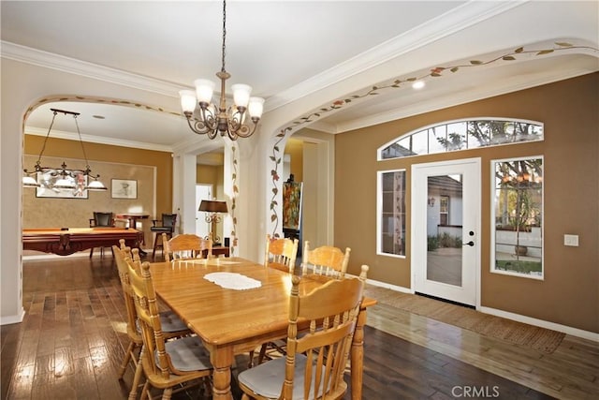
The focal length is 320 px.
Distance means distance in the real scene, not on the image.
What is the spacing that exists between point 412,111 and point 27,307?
5635mm

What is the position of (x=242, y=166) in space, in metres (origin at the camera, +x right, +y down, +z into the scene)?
(-0.86, -0.51, 4.82)

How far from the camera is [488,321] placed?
143 inches

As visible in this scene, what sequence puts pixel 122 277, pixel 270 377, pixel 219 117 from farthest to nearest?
pixel 219 117
pixel 122 277
pixel 270 377

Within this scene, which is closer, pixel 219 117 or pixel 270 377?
pixel 270 377

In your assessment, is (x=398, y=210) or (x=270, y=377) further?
(x=398, y=210)

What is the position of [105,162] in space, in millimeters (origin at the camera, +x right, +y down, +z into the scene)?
(-4764, -918, 7801)

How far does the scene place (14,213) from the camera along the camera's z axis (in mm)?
3209

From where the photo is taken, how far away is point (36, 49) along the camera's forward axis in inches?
124

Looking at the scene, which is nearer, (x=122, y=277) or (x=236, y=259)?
(x=122, y=277)

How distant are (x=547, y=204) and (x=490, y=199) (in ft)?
1.95

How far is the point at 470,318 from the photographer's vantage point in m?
3.71

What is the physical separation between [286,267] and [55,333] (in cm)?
233

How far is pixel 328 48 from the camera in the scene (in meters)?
3.05

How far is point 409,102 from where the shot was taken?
459 centimetres

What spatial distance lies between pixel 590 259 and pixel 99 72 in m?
5.52

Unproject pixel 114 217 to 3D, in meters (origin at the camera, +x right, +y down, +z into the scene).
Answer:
(-4.57, 0.44, 7.87)

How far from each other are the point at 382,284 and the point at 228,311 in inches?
158

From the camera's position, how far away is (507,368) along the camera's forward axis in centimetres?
258

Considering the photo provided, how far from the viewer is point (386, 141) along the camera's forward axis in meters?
5.14

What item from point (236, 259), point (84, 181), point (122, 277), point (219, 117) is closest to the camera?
point (122, 277)

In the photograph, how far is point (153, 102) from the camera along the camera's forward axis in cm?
393

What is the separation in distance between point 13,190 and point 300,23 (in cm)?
324
